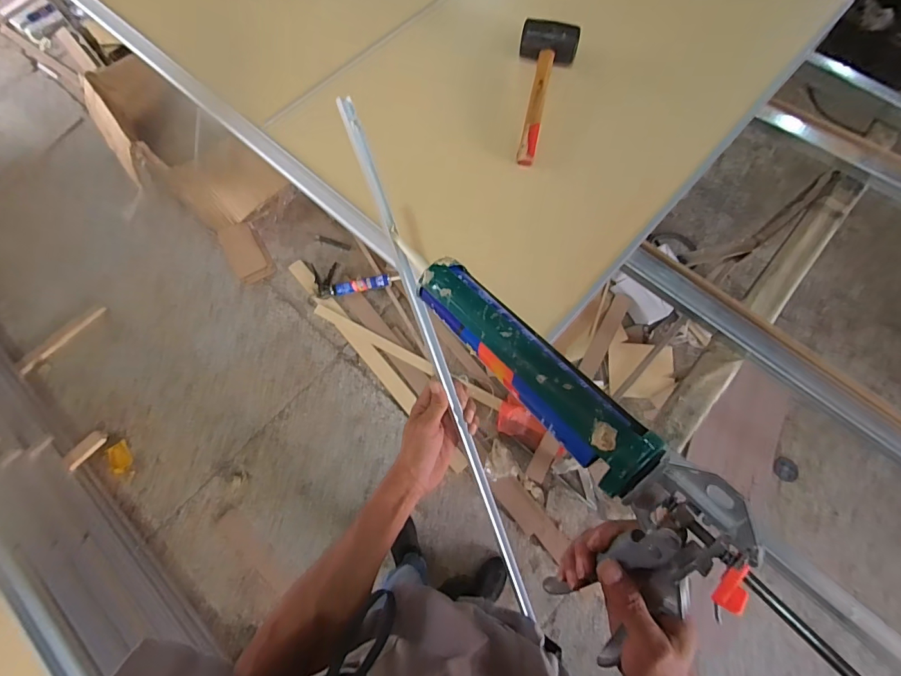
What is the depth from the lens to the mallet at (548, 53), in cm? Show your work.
Edge pixels: (553, 21), (524, 165)
True span across the line of sight ≈ 27.0 cm
Apparent span = √((553 - 524)² + (165 - 21)²) = 147 px
Focal length ≈ 430 px
Distance = focal length · true span / apparent span = 430 · 27.0 / 147 = 79.0 cm
